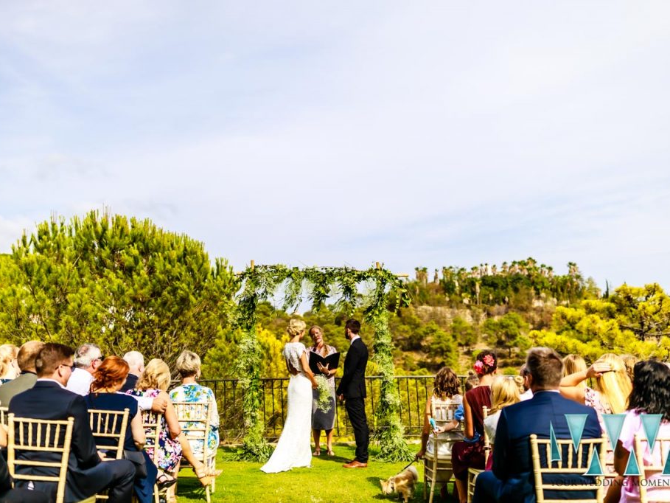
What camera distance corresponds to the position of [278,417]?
20972mm

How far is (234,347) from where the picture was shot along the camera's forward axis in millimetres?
12887

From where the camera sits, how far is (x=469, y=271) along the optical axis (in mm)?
70669

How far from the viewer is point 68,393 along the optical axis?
375cm

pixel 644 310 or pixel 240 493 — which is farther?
pixel 644 310

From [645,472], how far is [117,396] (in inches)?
139

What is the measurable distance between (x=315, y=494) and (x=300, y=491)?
0.84 feet

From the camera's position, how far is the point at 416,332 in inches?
1671

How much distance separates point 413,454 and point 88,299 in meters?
6.87

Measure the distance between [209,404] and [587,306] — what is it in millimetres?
20899

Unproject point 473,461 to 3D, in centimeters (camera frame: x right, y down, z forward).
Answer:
(119, 180, 520)

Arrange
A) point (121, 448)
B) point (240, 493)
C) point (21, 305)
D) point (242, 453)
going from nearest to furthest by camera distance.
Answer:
point (121, 448), point (240, 493), point (242, 453), point (21, 305)

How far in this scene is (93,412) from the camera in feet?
14.2

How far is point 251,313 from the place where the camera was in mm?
9656

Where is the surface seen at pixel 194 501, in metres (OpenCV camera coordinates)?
(-1.47, 2.61, 6.24)

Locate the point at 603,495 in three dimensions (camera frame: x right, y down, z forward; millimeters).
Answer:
(1484, 1353, 3365)

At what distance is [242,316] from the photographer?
9614 mm

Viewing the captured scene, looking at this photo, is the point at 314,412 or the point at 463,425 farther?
the point at 314,412

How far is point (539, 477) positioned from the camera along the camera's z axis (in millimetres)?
3232

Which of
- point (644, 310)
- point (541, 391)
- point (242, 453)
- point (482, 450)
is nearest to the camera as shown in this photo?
point (541, 391)

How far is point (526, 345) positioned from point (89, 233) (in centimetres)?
3626

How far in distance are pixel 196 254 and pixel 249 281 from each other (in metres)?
3.54

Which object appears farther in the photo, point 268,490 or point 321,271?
point 321,271
